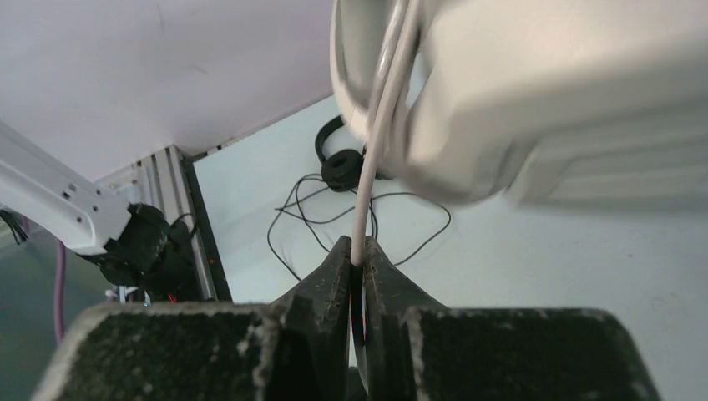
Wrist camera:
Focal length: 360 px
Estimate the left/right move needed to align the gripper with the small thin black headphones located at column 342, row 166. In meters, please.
0.020 meters left
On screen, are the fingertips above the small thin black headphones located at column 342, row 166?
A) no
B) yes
A)
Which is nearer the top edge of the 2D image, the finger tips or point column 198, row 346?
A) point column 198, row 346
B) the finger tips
B)
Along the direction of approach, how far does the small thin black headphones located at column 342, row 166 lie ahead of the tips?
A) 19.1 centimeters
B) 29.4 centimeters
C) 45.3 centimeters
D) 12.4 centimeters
B)
